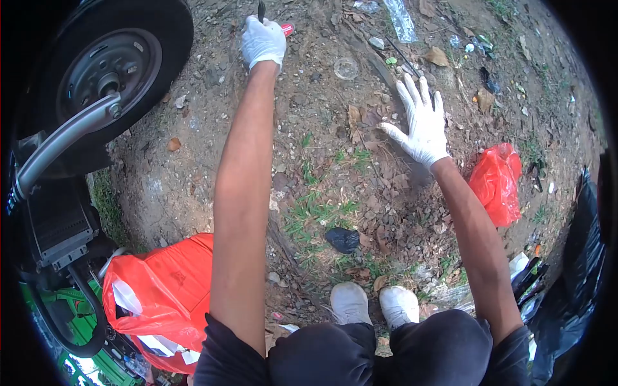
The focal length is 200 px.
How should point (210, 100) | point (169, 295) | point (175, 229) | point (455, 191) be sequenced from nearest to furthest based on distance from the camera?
point (455, 191) < point (169, 295) < point (210, 100) < point (175, 229)

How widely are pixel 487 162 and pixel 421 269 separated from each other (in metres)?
0.338

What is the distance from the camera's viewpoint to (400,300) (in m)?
0.484

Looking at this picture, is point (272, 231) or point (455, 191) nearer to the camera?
point (455, 191)

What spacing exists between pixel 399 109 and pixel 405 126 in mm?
40

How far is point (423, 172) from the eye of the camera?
1.339 feet

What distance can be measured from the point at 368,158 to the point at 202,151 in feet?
1.471

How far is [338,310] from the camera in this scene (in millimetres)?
533

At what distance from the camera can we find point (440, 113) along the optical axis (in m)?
0.333

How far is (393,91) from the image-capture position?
350 mm

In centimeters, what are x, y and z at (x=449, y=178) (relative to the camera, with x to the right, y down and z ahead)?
(25.6, -3.7, 30.1)

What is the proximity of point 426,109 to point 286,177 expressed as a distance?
0.357 metres

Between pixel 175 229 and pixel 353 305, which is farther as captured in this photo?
pixel 175 229

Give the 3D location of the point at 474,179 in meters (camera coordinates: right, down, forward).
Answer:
(0.384, -0.046, 0.350)

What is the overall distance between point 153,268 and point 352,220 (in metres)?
0.520

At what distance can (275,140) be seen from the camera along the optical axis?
44.3cm

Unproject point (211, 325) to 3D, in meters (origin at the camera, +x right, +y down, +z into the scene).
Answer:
(-0.108, 0.137, 0.160)

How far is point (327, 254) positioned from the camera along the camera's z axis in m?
0.516

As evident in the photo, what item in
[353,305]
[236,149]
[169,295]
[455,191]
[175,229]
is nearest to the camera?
[236,149]

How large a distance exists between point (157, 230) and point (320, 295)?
780 mm

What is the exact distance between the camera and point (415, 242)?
459mm

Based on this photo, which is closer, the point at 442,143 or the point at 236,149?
the point at 236,149

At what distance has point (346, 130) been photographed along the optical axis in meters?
0.406
